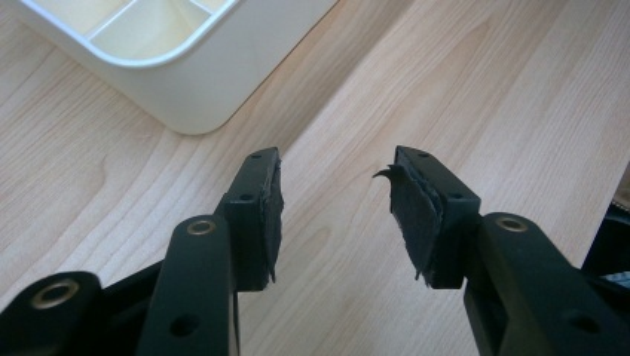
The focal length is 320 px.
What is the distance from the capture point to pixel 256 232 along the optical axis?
0.080 m

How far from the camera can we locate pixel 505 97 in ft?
0.698

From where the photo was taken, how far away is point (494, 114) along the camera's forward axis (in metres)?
0.208

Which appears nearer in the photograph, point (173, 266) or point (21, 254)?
point (173, 266)

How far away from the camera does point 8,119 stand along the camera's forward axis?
19.9 centimetres

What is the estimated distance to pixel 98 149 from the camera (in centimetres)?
19.4

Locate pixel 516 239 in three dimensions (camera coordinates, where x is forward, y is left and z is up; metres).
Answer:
(0.067, -0.042, -0.013)

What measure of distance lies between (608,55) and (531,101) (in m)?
0.074

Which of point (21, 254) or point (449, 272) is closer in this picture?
point (449, 272)

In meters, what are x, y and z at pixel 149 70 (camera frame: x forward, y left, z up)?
(0.124, 0.064, 0.042)

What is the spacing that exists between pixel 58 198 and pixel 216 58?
0.128 metres

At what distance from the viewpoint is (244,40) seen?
6.21 inches

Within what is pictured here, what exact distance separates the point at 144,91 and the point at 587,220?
24.9 cm

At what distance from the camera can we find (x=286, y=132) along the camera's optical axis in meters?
0.201

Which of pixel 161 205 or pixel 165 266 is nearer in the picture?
pixel 165 266

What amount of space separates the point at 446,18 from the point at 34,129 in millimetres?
284

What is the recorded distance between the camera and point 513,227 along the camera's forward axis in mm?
71

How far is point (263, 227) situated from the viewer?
81 millimetres

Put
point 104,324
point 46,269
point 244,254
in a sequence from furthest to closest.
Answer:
1. point 46,269
2. point 244,254
3. point 104,324

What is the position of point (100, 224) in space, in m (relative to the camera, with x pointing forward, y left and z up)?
(0.180, 0.121, -0.026)

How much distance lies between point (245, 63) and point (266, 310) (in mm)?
131

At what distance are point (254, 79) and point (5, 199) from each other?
0.159 m

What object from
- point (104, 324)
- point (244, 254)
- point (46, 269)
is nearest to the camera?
point (104, 324)
